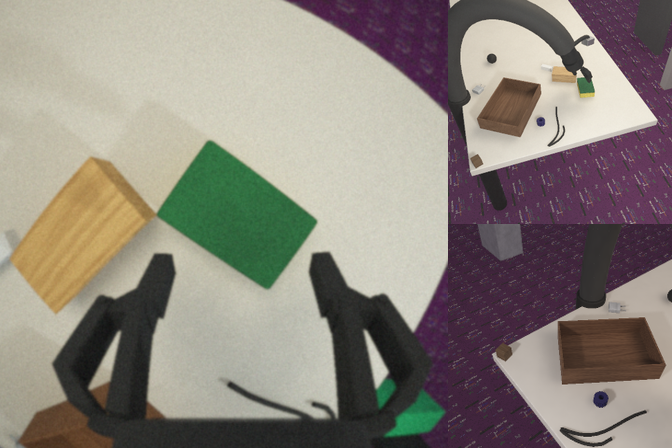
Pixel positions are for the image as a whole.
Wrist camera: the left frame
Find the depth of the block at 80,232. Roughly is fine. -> 15 cm
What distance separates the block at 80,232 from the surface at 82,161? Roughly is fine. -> 6 cm
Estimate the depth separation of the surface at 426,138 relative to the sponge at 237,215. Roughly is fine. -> 3 cm
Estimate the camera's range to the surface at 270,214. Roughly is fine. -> 17 cm
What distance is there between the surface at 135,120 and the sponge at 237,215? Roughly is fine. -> 10 cm
